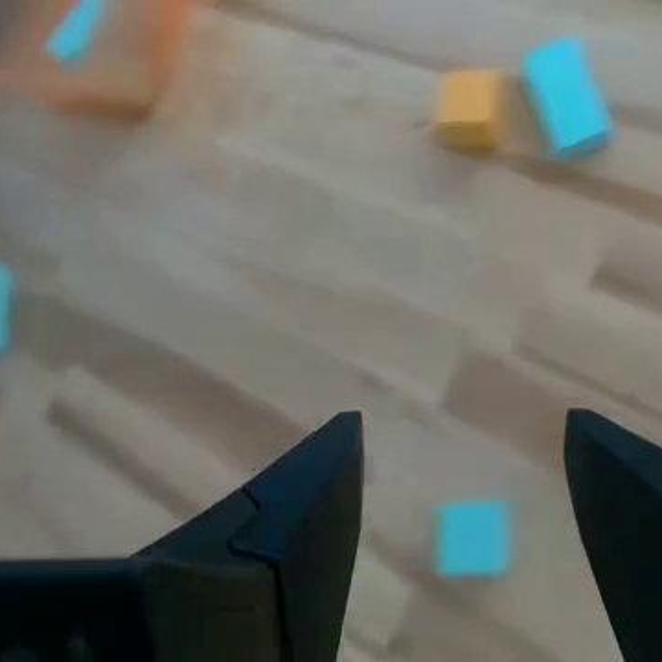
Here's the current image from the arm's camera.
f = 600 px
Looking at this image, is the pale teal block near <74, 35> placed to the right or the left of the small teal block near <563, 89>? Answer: Left
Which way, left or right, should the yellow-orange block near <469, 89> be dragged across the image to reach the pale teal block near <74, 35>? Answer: Left
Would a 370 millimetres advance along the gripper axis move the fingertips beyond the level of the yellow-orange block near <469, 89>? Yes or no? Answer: Yes
